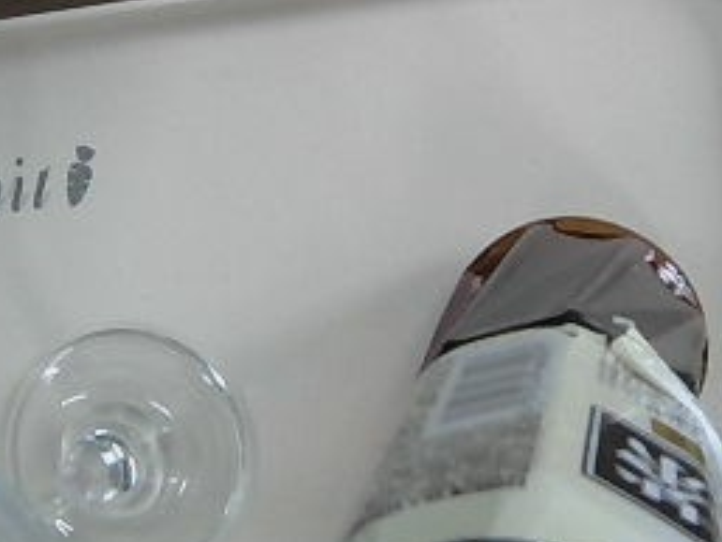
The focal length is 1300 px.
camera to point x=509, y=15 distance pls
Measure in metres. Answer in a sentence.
Seen from the camera, point x=509, y=15 lies at a depth of 0.341 m.
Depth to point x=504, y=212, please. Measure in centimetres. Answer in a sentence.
From where the picture was taken, point x=504, y=212 is about 34.7 cm away.
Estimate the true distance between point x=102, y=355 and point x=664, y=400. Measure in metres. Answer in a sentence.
Point x=102, y=355 and point x=664, y=400 sit about 0.194 m from each other.
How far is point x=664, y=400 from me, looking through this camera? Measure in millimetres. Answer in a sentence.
The camera is separated from point x=664, y=400 by 219 mm.
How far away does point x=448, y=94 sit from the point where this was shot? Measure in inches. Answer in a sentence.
Looking through the camera, point x=448, y=94 is about 13.6 in away.
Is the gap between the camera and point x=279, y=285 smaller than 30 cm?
No.
